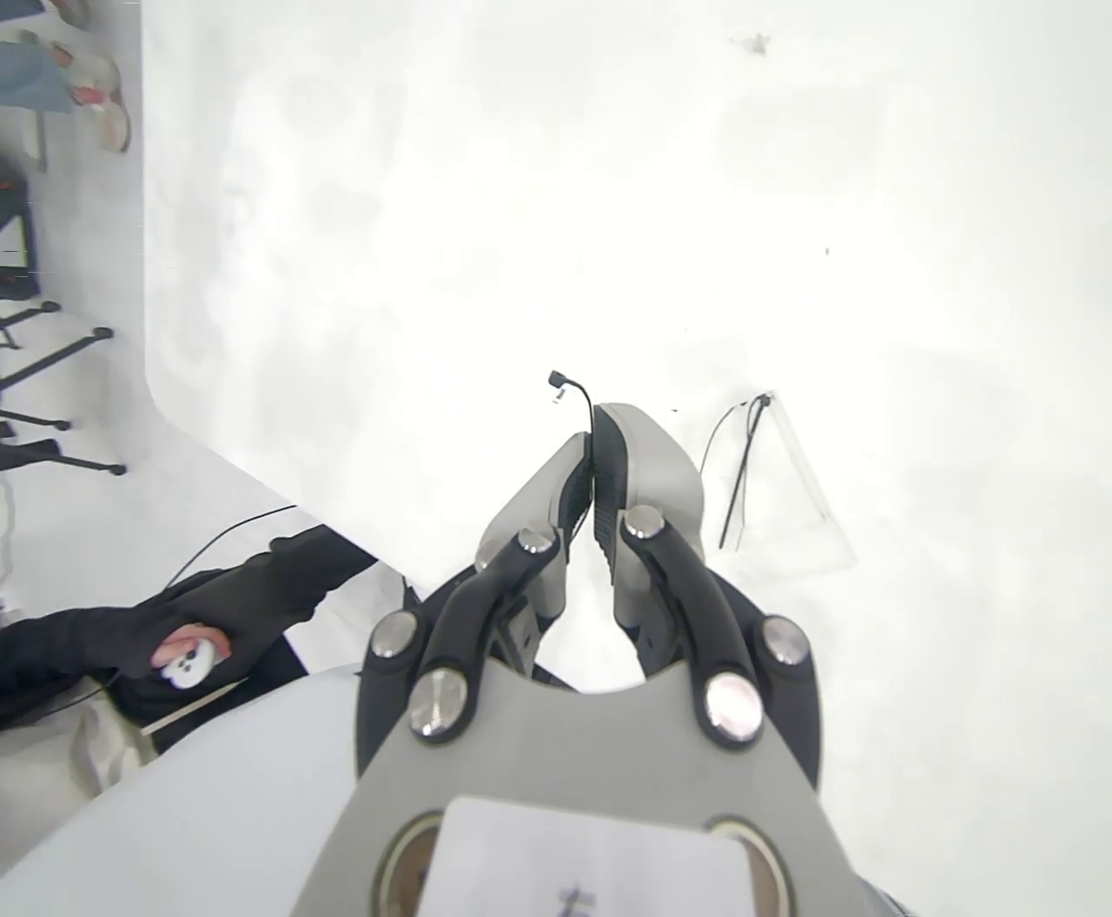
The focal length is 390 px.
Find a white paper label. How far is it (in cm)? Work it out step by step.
Position in the image: (504, 858)
Edge pixels: (433, 856), (746, 856)
Span in pixels = 746 - 433 = 313 px
Real span ~ 3.5 cm
Depth = focal length * real span / span in pixels = 390 * 3.5 / 313 = 4.4 cm
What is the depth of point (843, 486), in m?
0.210
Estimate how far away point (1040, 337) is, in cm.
17.3
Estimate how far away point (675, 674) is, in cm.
6.3
